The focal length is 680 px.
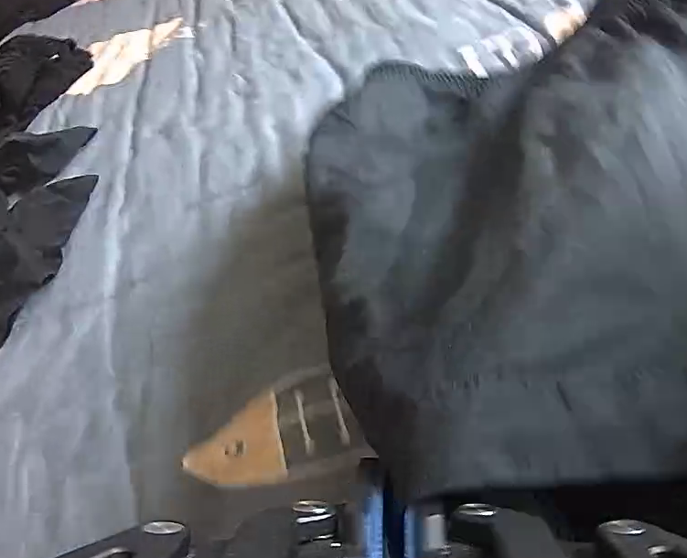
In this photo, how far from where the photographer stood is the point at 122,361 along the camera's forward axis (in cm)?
32.9

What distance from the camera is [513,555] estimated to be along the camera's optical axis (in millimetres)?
85

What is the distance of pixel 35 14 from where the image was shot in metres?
1.178

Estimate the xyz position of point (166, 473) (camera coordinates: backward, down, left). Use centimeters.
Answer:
(-26.7, 7.9, 7.4)

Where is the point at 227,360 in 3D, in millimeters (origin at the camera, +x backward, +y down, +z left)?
(-315, 38, 54)

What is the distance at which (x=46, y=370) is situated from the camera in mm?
330

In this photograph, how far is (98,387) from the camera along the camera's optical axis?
31.6cm

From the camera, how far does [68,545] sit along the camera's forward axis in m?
0.245

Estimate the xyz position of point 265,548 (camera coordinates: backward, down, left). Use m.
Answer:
(-0.090, 0.037, 0.011)

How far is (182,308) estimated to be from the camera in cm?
35.4

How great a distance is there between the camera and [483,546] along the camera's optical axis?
0.100m

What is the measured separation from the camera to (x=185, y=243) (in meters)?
0.398
